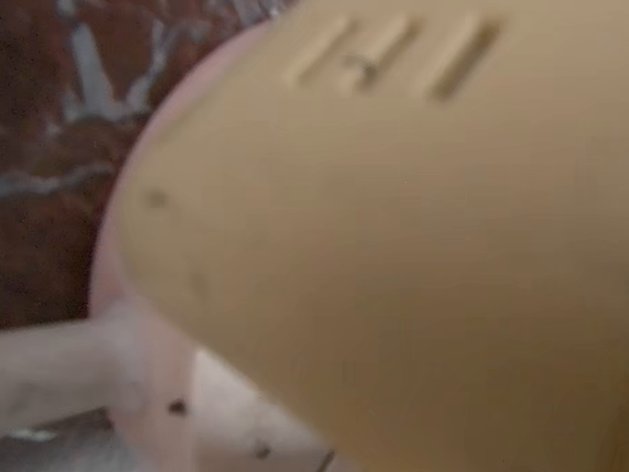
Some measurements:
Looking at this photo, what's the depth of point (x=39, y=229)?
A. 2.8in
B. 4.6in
A
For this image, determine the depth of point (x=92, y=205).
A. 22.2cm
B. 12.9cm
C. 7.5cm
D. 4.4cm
C
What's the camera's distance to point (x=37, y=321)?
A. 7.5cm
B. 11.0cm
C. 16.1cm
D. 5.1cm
A
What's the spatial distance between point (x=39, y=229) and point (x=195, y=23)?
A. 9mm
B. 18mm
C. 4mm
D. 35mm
D
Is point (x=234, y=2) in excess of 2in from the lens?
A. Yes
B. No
A
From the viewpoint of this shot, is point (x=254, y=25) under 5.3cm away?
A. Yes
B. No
B
